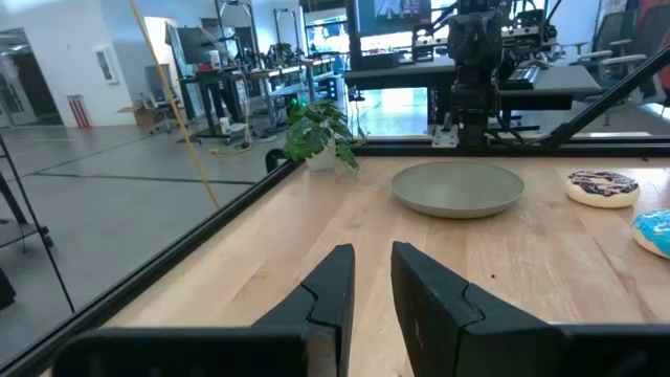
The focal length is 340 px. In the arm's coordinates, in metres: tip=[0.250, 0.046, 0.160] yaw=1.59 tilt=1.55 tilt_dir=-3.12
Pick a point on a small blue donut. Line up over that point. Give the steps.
Small blue donut: pixel (652, 221)
Where the gripper would land: below the picture
Gap right in the picture ≈ 0.319 m
Gap up in the picture ≈ 0.233 m
Picture right, in the arm's axes = (cos(yaw), sin(yaw)) = (cos(1.59), sin(1.59)) = (-0.019, 1.000)
Picture up, in the arm's axes = (-sin(yaw), cos(yaw)) = (-1.000, -0.019)
Move = gap right × picture right + gap up × picture up = 0.319 × (-0.019, 1.000) + 0.233 × (-1.000, -0.019) = (-0.239, 0.315) m
New position = tip + move = (0.250, 0.046) + (-0.239, 0.315) = (0.011, 0.361) m
Distance to move = √((-0.239)² + 0.315²) = 0.395 m
Lined up already (within 0.02 m)? 0.395 ≥ 0.02, so no
